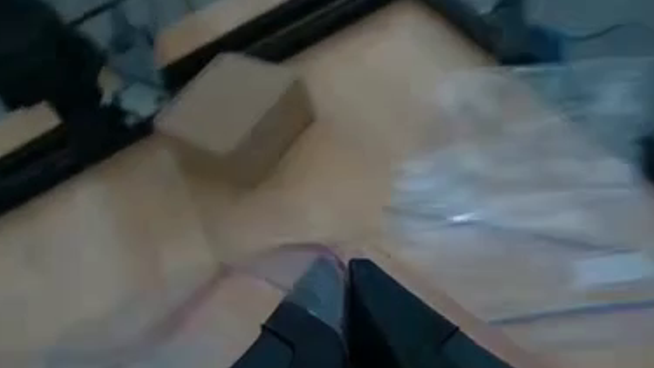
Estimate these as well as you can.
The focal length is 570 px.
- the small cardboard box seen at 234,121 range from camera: 19.4 in
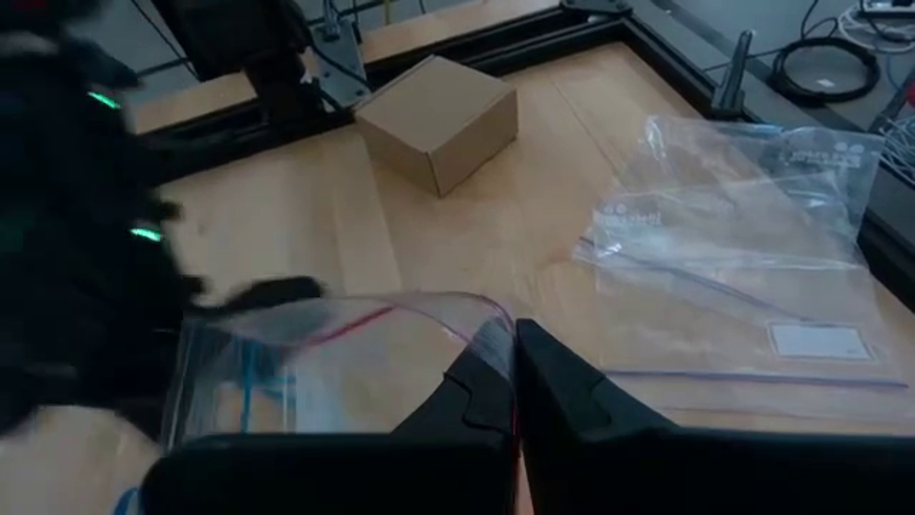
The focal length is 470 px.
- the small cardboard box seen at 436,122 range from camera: 15.3 in
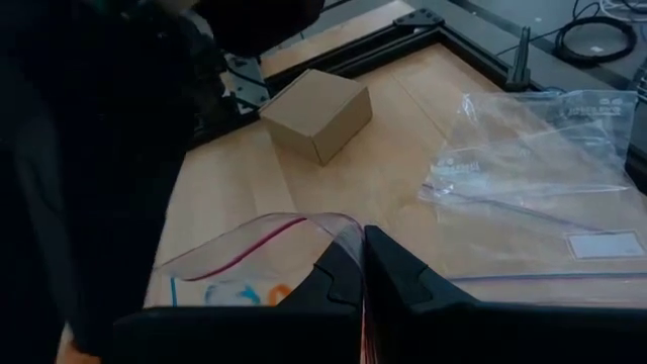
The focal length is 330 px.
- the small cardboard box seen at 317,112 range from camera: 15.8 in
